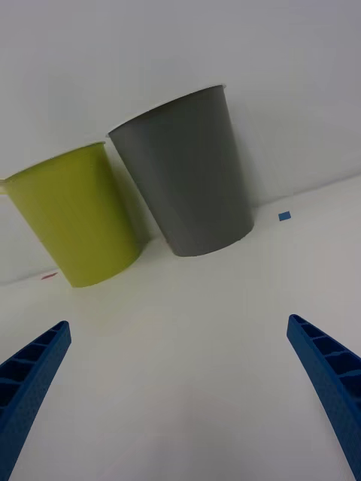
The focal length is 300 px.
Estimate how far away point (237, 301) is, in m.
0.323
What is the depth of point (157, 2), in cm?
49.1
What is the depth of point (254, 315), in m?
0.288
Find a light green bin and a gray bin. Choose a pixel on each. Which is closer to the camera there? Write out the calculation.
Light green bin: pixel (78, 207), depth ≈ 50.0 cm
Gray bin: pixel (188, 166), depth ≈ 42.2 cm
Comparison: 42.2 < 50.0
Closer: gray bin
